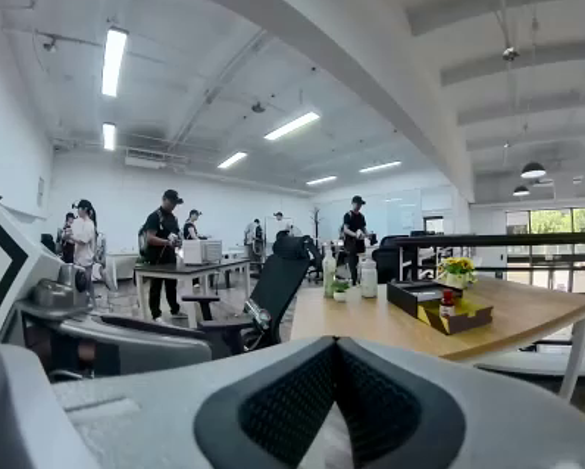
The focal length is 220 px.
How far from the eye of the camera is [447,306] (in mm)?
552

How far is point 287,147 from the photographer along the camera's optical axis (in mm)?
5821

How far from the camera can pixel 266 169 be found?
633.9 centimetres

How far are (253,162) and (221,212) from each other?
5.436 feet

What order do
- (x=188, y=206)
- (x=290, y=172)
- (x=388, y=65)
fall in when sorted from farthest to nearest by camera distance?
(x=290, y=172) > (x=188, y=206) > (x=388, y=65)

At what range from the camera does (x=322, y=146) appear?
18.631 feet

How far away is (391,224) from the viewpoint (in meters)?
5.298

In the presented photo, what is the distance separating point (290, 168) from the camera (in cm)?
641.2

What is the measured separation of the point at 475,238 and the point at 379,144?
4.934 meters

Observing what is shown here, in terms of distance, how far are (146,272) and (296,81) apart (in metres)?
3.448

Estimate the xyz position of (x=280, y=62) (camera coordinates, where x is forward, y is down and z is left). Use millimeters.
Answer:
(2841, -2516, 288)

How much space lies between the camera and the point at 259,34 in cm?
212.6

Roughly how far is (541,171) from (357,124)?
396.0 cm

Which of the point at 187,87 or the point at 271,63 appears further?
the point at 187,87

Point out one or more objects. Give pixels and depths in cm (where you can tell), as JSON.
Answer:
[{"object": "table", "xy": [522, 313], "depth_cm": 47.2}, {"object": "small bottle", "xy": [449, 300], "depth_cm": 55.4}, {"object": "black box", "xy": [413, 293]}]

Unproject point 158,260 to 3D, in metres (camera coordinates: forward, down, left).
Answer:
(2.603, 0.315, 1.637)

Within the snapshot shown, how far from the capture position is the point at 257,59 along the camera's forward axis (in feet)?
9.121

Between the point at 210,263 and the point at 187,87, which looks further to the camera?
the point at 187,87
